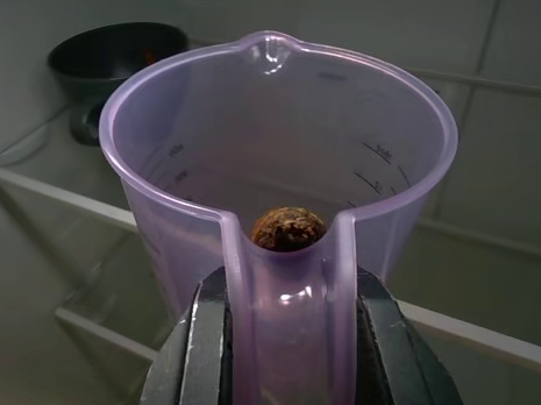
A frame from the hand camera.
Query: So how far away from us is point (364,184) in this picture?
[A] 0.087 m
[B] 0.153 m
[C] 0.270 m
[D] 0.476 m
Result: B
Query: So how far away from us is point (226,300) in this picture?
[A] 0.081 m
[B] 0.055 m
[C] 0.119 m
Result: A
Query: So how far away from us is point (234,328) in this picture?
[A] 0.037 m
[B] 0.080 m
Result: B
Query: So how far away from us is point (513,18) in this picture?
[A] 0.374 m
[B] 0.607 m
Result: A
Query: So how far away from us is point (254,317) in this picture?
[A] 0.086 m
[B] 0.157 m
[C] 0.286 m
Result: A
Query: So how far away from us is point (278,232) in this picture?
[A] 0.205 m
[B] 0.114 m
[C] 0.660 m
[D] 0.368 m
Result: B
